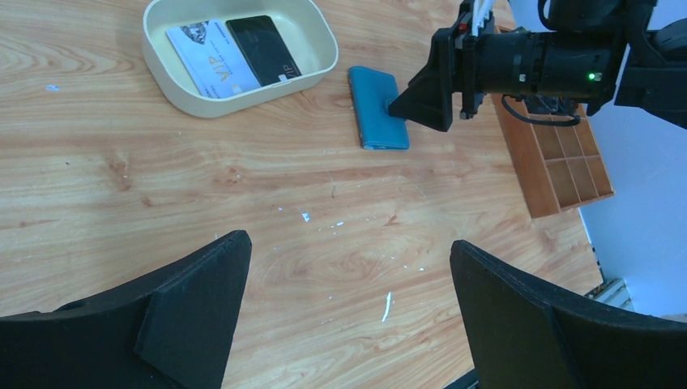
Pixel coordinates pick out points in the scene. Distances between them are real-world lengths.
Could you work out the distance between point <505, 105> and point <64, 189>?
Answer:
Estimated: 584 millimeters.
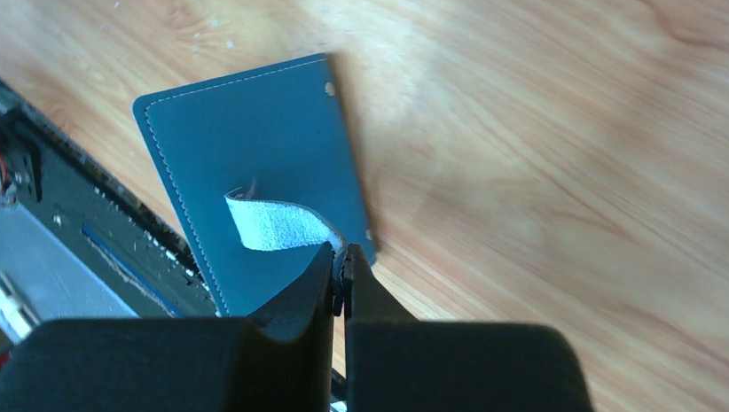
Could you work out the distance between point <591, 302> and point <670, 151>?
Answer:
Estimated: 67 millimeters.
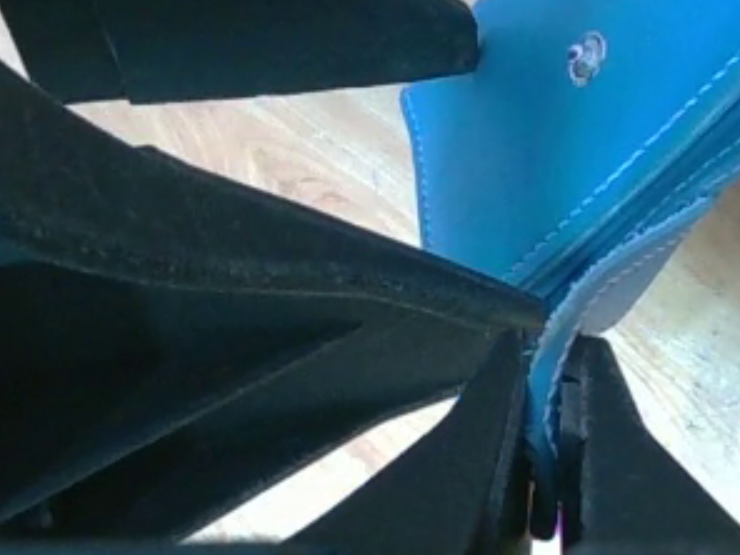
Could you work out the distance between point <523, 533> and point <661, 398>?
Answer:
Estimated: 127 millimeters.
